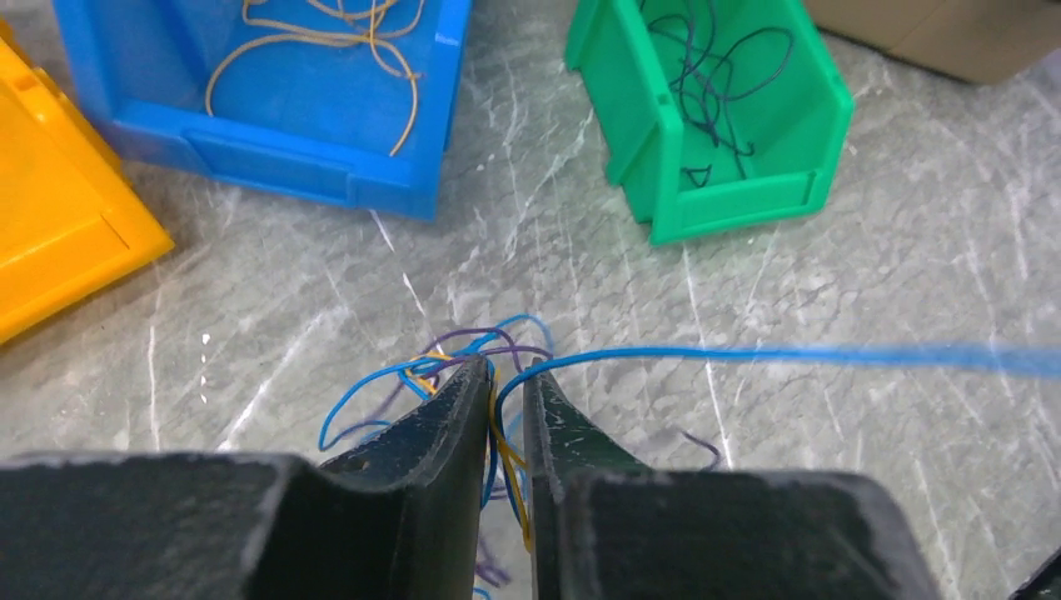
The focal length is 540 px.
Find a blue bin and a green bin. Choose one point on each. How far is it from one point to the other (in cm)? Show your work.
Blue bin: at (310, 106), depth ≈ 30.8 cm
Green bin: at (624, 56), depth ≈ 29.7 cm
Offset across the image ≈ 18.0 cm
Depth offset = 30.8 - 29.7 = 1.1 cm
Total distance = sqrt(offset across the image^2 + depth offset^2) = sqrt(18.0^2 + 1.1^2) = 18.0 cm
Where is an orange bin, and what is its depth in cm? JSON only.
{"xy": [83, 234], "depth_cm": 22.3}
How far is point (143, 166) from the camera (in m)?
0.282
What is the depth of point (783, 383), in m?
0.321
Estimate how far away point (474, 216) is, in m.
0.313
